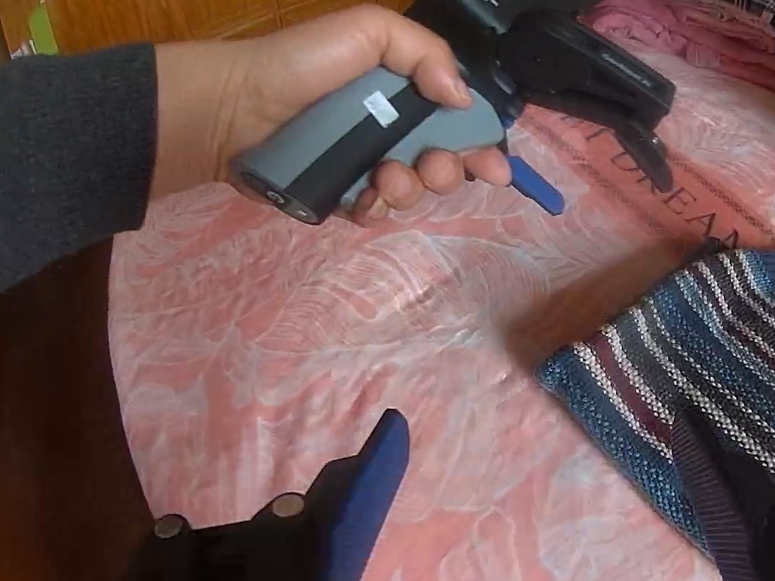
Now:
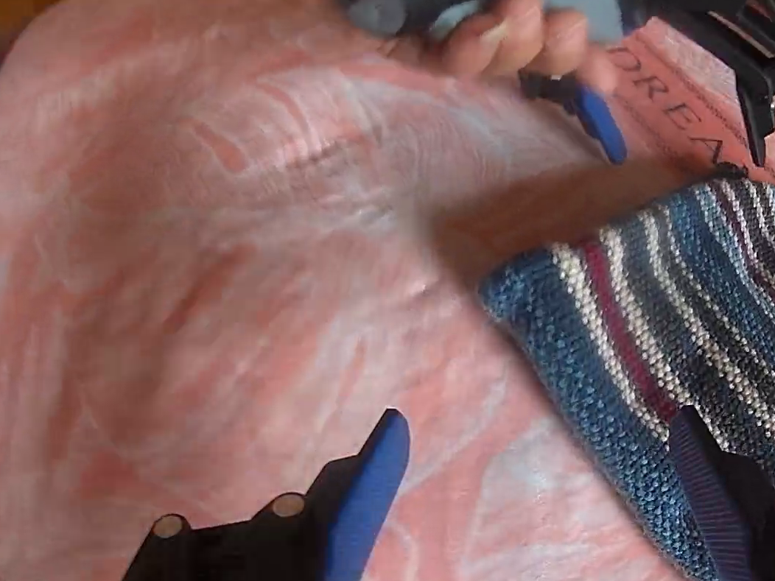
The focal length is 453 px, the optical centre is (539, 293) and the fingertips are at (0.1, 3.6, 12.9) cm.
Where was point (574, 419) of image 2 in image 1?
[600, 441]
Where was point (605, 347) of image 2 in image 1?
[615, 397]
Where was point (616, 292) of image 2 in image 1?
[619, 362]
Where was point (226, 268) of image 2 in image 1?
[381, 379]
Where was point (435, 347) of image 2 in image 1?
[516, 410]
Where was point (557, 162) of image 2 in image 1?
[580, 272]
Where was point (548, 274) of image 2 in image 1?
[572, 361]
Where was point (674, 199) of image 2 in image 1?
[658, 289]
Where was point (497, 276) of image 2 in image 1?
[544, 366]
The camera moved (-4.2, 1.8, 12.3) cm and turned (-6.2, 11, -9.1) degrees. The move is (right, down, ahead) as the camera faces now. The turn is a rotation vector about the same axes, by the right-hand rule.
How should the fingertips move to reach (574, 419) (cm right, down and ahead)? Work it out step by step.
Same point in image 1: (600, 441)
Lens distortion: small
With the camera's turn undone = (600, 441) rotated by (6.2, -11, 9.1) degrees = (493, 389)
Disparity in x = 493 − 574 = -81 px
Pixels from centre = 493 − 539 = -46 px
Depth = (focal length × move right − pixels from centre × move ahead) ÷ disparity = (453 × (-4.2) − (-46) × 12.3) ÷ (-81) = (-1902.6 − (-565.8)) ÷ (-81) = -1336.8 ÷ (-81) = 16.5 cm
Right of the camera = (x − centre x) × depth ÷ focal length = (574 − 539) × 16.5 ÷ 453 = 1.3 cm
Down from the camera = (y − centre y) × depth ÷ focal length = (419 − 293) × 16.5 ÷ 453 = 4.6 cm
From the fingertips = (right, down, depth) − fingertips = (1.3, 4.6, 16.5) − (0.1, 3.6, 12.9) = (1.2, 1.0, 3.6) cm
Between the fingers? no
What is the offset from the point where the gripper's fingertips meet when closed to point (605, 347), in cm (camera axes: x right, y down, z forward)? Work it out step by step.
Same point in image 1: (615, 397)
Lens distortion: small
With the camera's turn undone = (615, 397) rotated by (6.2, -11, 9.1) degrees = (514, 349)
Disparity in x = 514 − 605 = -91 px
Pixels from centre = 514 − 539 = -25 px
Depth = (focal length × move right − pixels from centre × move ahead) ÷ disparity = (453 × (-4.2) − (-25) × 12.3) ÷ (-91) = (-1902.6 − (-307.5)) ÷ (-91) = -1595.1 ÷ (-91) = 17.5 cm
Right of the camera = (x − centre x) × depth ÷ focal length = (605 − 539) × 17.5 ÷ 453 = 2.5 cm
Down from the camera = (y − centre y) × depth ÷ focal length = (347 − 293) × 17.5 ÷ 453 = 2.1 cm
From the fingertips = (right, down, depth) − fingertips = (2.5, 2.1, 17.5) − (0.1, 3.6, 12.9) = (2.4, -1.5, 4.6) cm
Between the fingers? no
